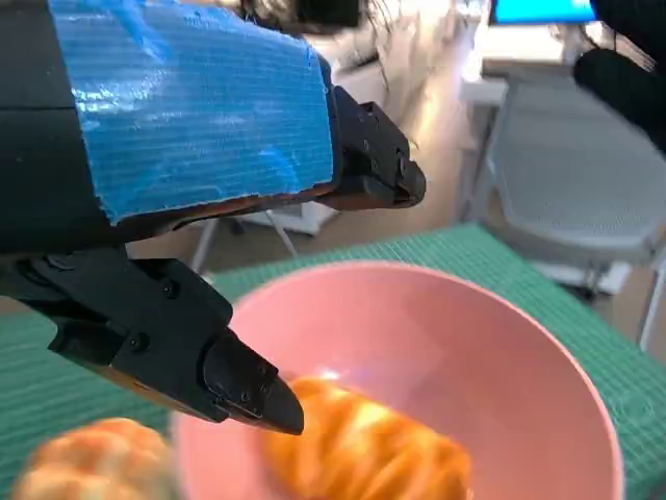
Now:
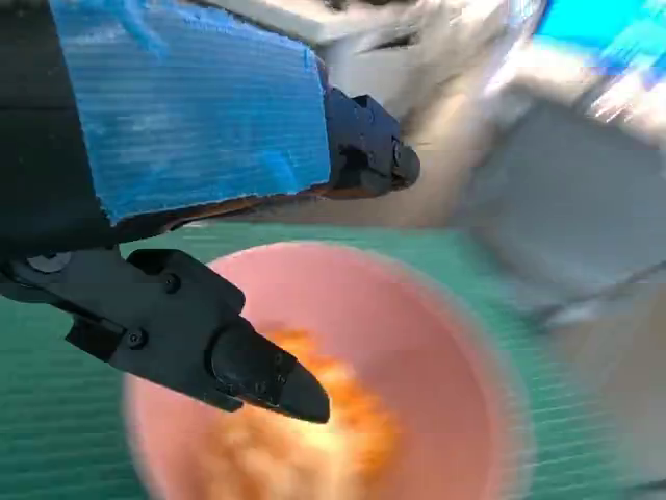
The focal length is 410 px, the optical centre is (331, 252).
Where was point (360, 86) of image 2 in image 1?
hidden
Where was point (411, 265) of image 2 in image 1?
[433, 266]
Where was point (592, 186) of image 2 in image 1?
[593, 143]
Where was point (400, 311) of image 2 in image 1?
[434, 315]
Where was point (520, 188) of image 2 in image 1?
[521, 164]
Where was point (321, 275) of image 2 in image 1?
[340, 298]
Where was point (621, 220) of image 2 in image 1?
[634, 168]
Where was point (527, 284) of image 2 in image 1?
[556, 259]
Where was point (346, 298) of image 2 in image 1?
[373, 315]
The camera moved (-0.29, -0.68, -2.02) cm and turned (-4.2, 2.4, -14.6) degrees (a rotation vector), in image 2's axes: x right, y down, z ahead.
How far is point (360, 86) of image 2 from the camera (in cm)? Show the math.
Match in image 1: hidden, so can't triangulate
Depth ~ 140.0 cm
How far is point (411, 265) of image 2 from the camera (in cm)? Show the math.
Match in image 1: (433, 266)
Lens distortion: small
With the camera's turn undone = (433, 266) rotated by (4.2, -2.4, 14.6) degrees = (412, 259)
Disparity in y = 259 - 265 = -6 px, too small to triangulate
Depth ~ 46.7 cm
